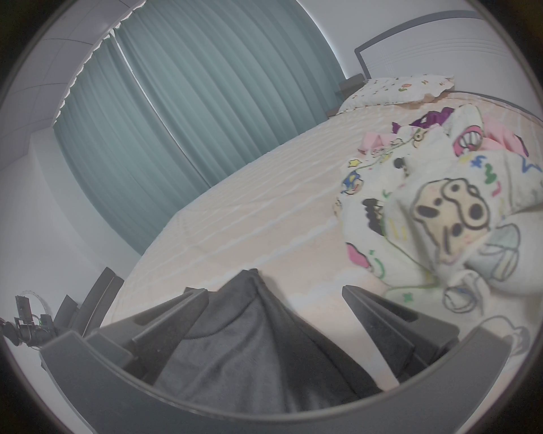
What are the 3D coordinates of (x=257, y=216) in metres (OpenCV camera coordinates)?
(-0.029, -0.001, 0.309)

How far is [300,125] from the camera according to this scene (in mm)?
1211

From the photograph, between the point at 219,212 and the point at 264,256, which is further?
the point at 219,212

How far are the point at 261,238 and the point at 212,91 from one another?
1.41 m

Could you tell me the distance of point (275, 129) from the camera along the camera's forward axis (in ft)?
3.95

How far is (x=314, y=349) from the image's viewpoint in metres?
0.08

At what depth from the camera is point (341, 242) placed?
0.16m

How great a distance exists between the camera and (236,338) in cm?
11.3

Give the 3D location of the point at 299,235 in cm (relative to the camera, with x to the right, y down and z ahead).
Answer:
(3.9, 2.5, 20.1)

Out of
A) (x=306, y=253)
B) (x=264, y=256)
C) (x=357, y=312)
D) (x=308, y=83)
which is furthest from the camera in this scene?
(x=308, y=83)

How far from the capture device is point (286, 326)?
0.10 meters

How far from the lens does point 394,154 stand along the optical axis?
13.1 centimetres

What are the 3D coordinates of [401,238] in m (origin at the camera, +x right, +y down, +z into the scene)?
(0.095, 0.015, 0.085)

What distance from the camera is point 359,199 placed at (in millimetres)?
141

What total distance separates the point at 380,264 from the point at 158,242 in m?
0.92

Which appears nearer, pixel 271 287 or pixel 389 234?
pixel 389 234

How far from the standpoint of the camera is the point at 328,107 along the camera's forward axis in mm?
1175

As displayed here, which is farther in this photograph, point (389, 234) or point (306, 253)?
point (306, 253)

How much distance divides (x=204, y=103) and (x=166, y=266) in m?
1.33

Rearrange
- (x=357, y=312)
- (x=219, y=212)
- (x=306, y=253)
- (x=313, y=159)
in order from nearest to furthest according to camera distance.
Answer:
(x=357, y=312), (x=306, y=253), (x=313, y=159), (x=219, y=212)

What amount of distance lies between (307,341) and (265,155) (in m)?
0.98

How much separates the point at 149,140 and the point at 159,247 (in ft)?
4.01

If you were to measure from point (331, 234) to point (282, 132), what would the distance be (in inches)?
51.73
